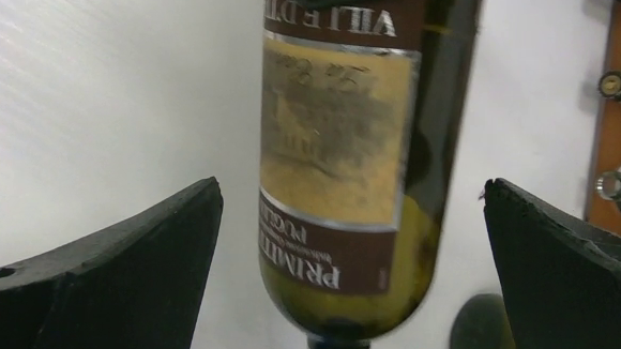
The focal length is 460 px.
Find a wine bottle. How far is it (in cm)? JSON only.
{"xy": [369, 59], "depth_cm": 13.2}
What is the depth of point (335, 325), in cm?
16.2
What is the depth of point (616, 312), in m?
0.07
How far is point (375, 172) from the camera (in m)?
0.14
